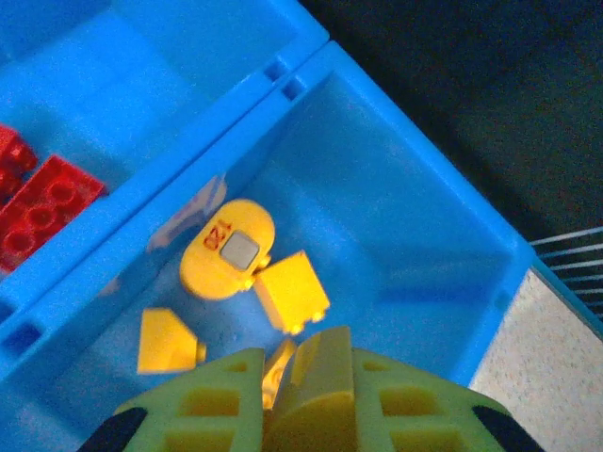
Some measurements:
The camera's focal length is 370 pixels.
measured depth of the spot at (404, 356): 0.197 metres
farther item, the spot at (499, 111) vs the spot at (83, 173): the spot at (499, 111)
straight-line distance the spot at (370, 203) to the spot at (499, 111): 0.139 metres
